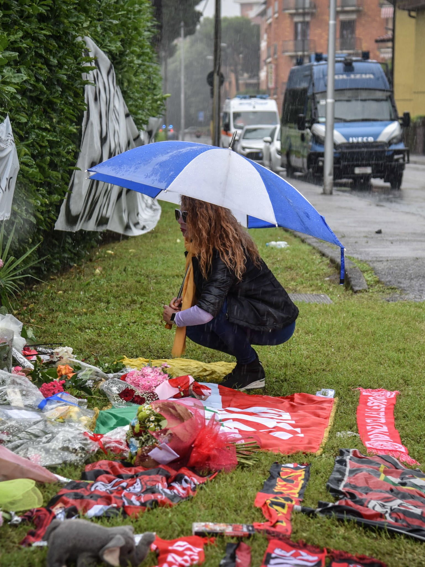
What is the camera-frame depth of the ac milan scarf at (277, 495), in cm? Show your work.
Edges: (295, 462), (271, 534)
Real size across the line of sight ≈ 33.2 cm
Size in pixels = √((295 − 271)² + (534 − 462)²) = 76 px
Focal length ≈ 780 px
Depth = focal length × real size / size in pixels = 780 × 33.2 / 76 = 340.7 cm
